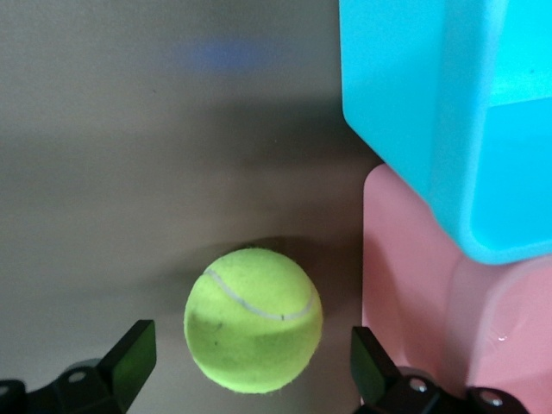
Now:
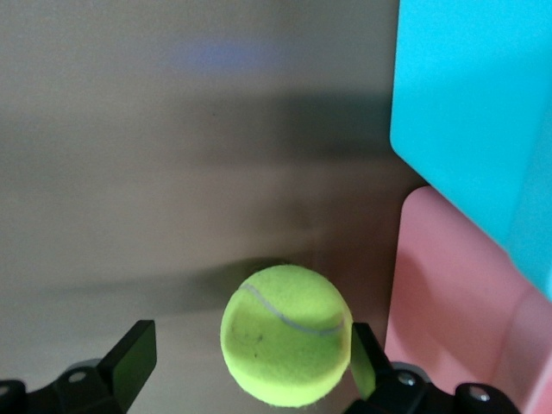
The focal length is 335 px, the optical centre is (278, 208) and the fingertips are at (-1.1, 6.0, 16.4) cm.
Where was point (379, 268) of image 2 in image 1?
[350, 254]
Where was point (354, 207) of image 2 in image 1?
[317, 191]
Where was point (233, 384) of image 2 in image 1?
[199, 373]
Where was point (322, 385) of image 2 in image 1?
[287, 371]
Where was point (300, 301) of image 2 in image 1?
[262, 285]
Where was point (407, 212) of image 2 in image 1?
[367, 193]
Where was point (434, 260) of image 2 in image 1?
[390, 240]
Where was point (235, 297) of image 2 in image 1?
[197, 284]
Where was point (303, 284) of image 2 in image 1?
[266, 267]
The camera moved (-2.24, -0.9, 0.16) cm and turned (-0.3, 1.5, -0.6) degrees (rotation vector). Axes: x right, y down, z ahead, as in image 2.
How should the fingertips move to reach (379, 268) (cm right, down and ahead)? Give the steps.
Same point in image 1: (350, 254)
Lens distortion: small
Corrected for the turn = (350, 254) rotated by (0.3, -1.5, 0.6) degrees = (340, 253)
Shift in x = 340 - 379 = -39 px
Pixels from centre = 340 - 278 = 62 px
Depth = (focal length × move right - pixels from centre × move ahead) / shift = (335 × (-2.24) - 62 × 0.16) / (-39) = (-750.4 - 9.92) / (-39) = -760.32 / (-39) = 19.5 cm
Right of the camera = (x - centre x) × depth / focal length = (379 - 278) × 19.5 / 335 = 5.9 cm
Down from the camera = (y - centre y) × depth / focal length = (268 - 208) × 19.5 / 335 = 3.5 cm
Offset = (right, down, depth) - fingertips = (5.9, 3.5, 19.5) - (-1.1, 6.0, 16.4) = (7.0, -2.5, 3.1) cm
Between the fingers? no
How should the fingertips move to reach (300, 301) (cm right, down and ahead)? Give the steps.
Same point in image 1: (262, 285)
Lens distortion: small
Corrected for the turn = (262, 285) rotated by (0.3, -1.5, 0.6) degrees = (252, 283)
Shift in x = 252 - 300 = -48 px
Pixels from centre = 252 - 278 = -26 px
Depth = (focal length × move right - pixels from centre × move ahead) / shift = (335 × (-2.24) - (-26) × 0.16) / (-48) = (-750.4 - (-4.16)) / (-48) = -746.24 / (-48) = 15.5 cm
Right of the camera = (x - centre x) × depth / focal length = (300 - 278) × 15.5 / 335 = 1.0 cm
Down from the camera = (y - centre y) × depth / focal length = (301 - 208) × 15.5 / 335 = 4.3 cm
Offset = (right, down, depth) - fingertips = (1.0, 4.3, 15.5) - (-1.1, 6.0, 16.4) = (2.1, -1.7, -0.9) cm
Between the fingers? maybe
